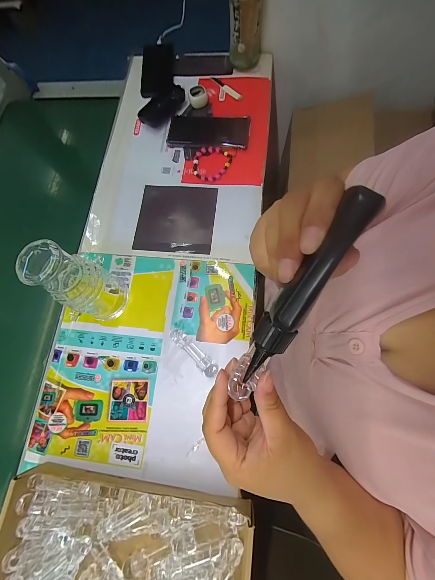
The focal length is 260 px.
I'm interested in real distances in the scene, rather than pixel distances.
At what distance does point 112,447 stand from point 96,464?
34mm

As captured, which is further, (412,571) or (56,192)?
(56,192)

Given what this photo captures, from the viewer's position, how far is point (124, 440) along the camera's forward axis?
1.273 ft

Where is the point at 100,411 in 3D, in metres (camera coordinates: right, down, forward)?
(-0.183, 0.190, 0.403)

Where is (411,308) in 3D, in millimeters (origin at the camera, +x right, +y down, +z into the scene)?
(167, 16, 221)

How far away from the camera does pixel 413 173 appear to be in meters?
0.246

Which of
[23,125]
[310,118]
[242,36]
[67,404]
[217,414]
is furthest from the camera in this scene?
[23,125]

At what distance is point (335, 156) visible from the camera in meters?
0.717

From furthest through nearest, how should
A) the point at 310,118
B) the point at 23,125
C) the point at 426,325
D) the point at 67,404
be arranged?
the point at 23,125, the point at 310,118, the point at 67,404, the point at 426,325

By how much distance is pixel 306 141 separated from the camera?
649mm

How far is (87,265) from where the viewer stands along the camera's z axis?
35.2cm

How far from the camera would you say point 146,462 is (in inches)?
14.88

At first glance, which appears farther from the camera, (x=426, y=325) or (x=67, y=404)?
(x=67, y=404)

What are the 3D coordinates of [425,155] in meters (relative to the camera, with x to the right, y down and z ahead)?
(0.193, -0.125, 0.239)

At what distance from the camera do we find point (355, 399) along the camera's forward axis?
0.247m

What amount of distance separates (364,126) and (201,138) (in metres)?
0.431

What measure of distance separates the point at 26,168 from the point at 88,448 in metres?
0.760

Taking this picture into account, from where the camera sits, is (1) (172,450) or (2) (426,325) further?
(1) (172,450)

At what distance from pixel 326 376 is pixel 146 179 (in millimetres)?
469

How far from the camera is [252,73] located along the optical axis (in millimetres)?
574

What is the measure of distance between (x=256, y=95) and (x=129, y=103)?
0.908ft

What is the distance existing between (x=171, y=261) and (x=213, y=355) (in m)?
0.182

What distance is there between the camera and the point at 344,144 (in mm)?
684
